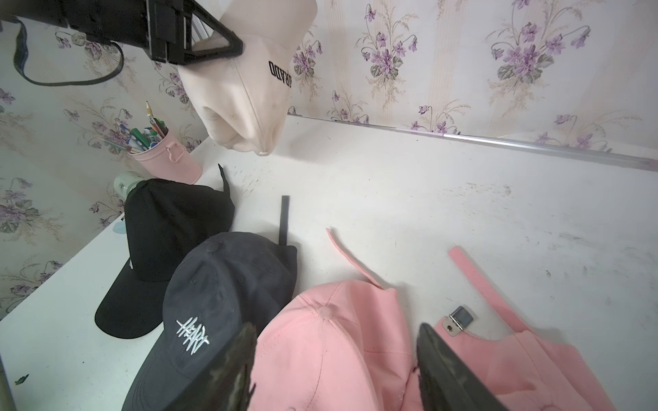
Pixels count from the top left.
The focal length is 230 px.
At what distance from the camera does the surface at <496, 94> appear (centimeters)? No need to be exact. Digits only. 42
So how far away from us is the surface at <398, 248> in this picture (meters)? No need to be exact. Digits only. 0.35
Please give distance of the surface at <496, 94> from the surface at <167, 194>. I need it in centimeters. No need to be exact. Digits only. 60
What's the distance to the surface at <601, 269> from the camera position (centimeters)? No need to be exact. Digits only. 28
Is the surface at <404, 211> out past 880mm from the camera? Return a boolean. false
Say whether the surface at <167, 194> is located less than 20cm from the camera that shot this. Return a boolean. false
